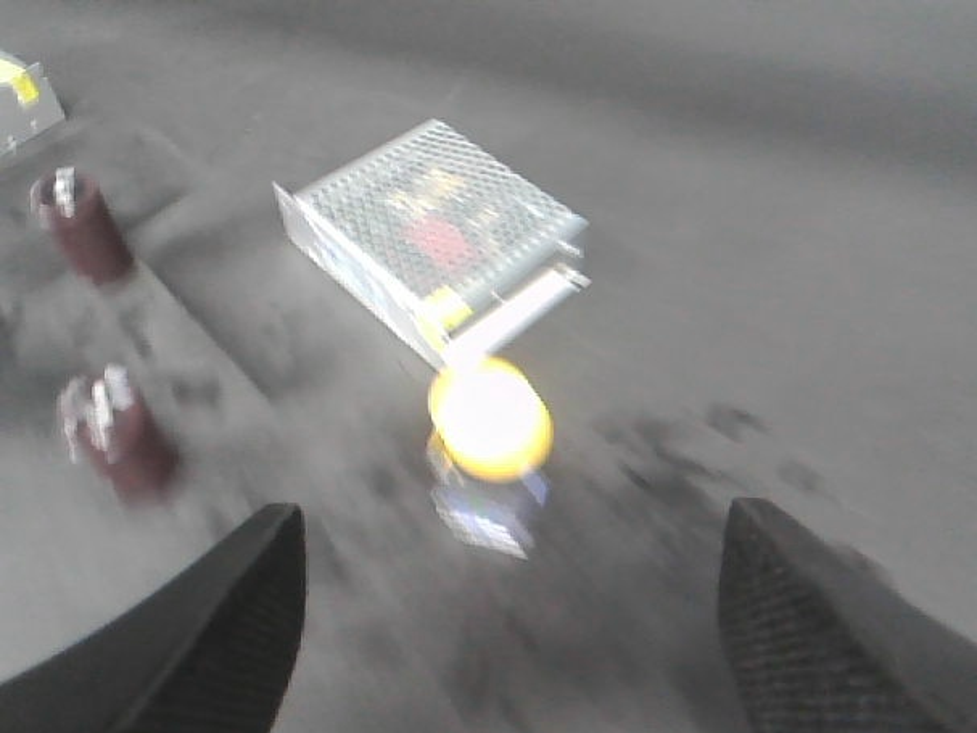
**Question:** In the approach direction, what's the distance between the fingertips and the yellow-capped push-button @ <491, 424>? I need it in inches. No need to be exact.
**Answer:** Looking down the gripper's axis, the fingertips are behind the yellow-capped push-button @ <491, 424> by 6 inches.

